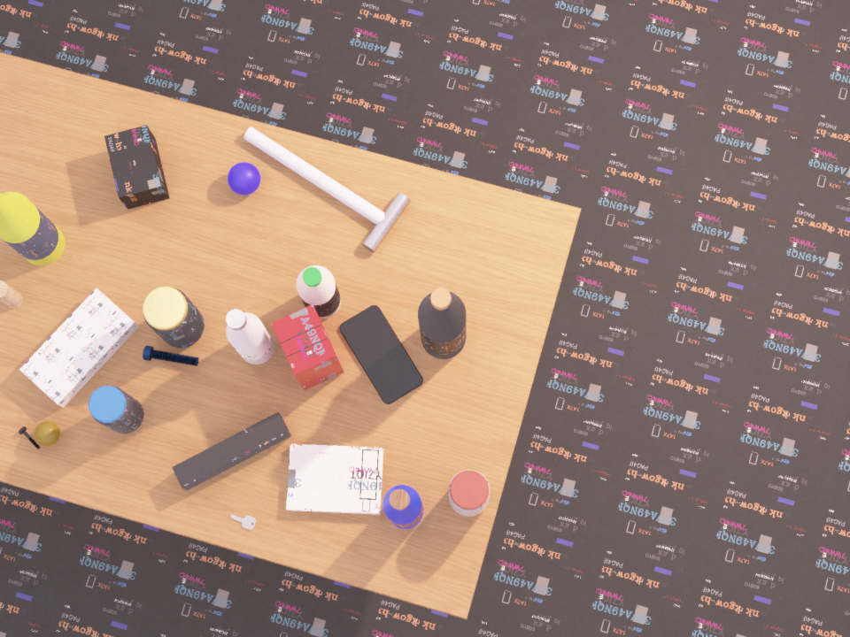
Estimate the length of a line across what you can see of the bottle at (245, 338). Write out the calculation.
True size ~ 5.7 cm
Edge pixels: (235, 347), (262, 324)
Size in pixels = sqrt((262 - 235)**2 + (347 - 324)**2) = 35 px
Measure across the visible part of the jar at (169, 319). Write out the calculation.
True size ~ 7.5 cm
Edge pixels: (156, 333), (189, 300)
Size in pixels = sqrt((189 - 156)**2 + (333 - 300)**2) = 47 px
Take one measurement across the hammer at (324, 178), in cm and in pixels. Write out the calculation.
True size ~ 30.4 cm
Edge pixels: (251, 127), (392, 226)
Size in pixels = sqrt((392 - 251)**2 + (226 - 127)**2) = 172 px
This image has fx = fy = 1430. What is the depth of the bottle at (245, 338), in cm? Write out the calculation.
Distance from the camera = focal length * true size / size in pixels = 1430 * 5.7 / 35 = 232.9 cm
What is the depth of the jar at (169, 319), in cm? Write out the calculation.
Distance from the camera = focal length * true size / size in pixels = 1430 * 7.5 / 47 = 228.2 cm
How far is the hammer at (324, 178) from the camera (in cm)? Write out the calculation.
Distance from the camera = focal length * true size / size in pixels = 1430 * 30.4 / 172 = 252.7 cm
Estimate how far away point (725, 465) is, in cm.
296.7
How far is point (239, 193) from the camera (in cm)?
244.4
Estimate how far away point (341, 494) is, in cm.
234.5
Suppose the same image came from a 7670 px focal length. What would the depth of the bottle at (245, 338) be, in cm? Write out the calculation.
Distance from the camera = focal length * true size / size in pixels = 7670 * 5.7 / 35 = 1249.1 cm
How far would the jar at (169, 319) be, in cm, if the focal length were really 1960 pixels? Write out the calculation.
Distance from the camera = focal length * true size / size in pixels = 1960 * 7.5 / 47 = 312.8 cm
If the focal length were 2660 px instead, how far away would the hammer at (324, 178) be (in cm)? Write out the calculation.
Distance from the camera = focal length * true size / size in pixels = 2660 * 30.4 / 172 = 470.1 cm
